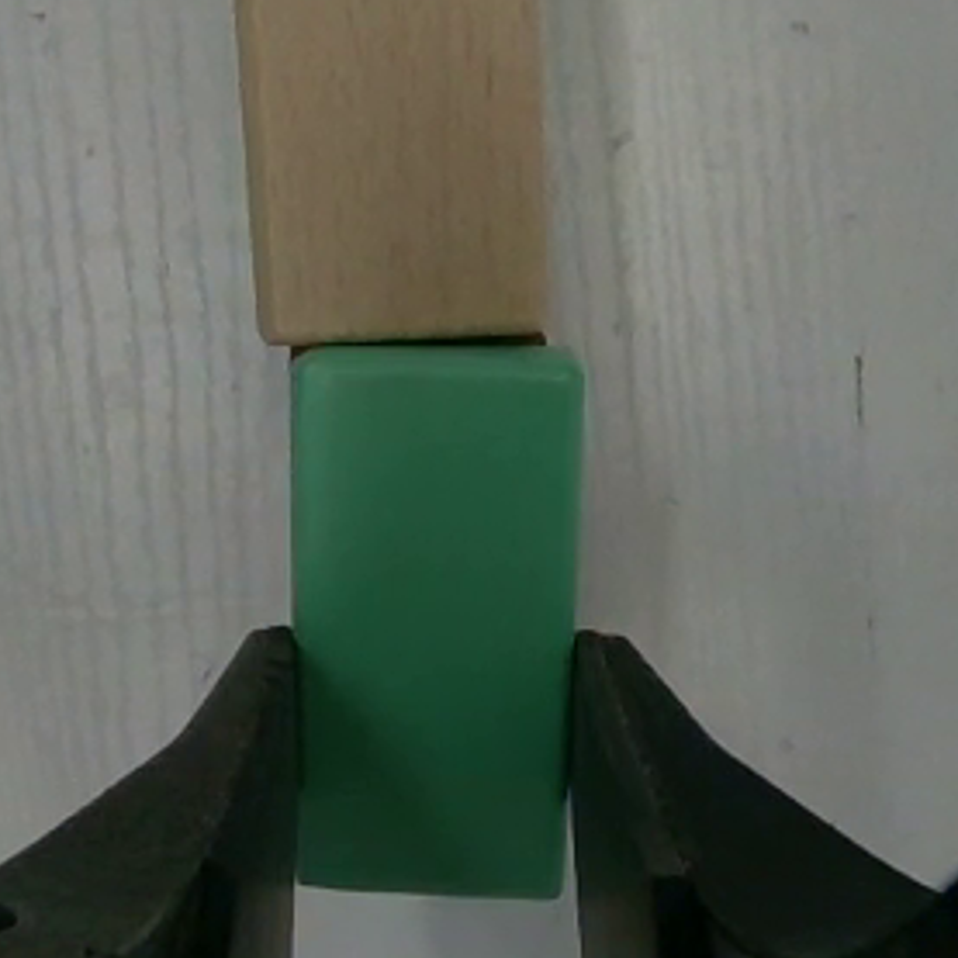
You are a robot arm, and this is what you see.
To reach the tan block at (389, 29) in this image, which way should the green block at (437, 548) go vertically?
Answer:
up
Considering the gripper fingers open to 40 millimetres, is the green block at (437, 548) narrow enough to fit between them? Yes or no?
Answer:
yes
